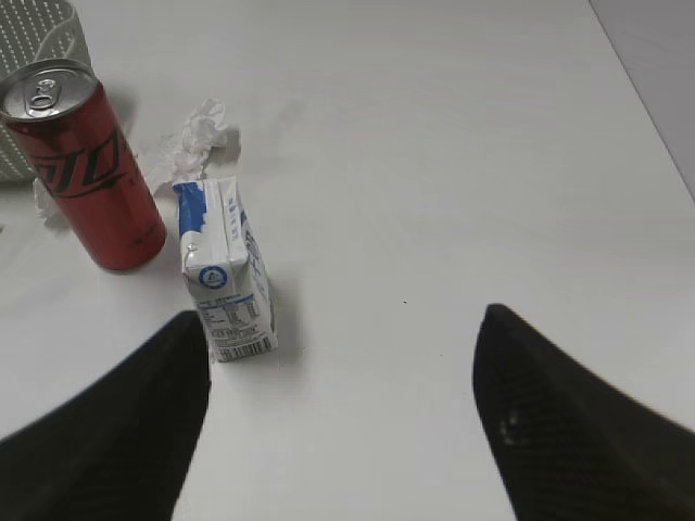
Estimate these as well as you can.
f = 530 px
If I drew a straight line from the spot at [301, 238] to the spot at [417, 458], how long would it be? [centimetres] approximately 17.5cm
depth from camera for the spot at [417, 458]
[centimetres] approximately 29.4cm
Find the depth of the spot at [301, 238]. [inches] approximately 15.6in
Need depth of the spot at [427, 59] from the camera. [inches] approximately 21.2in
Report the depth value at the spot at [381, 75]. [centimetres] approximately 52.3cm
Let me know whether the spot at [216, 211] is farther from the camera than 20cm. yes
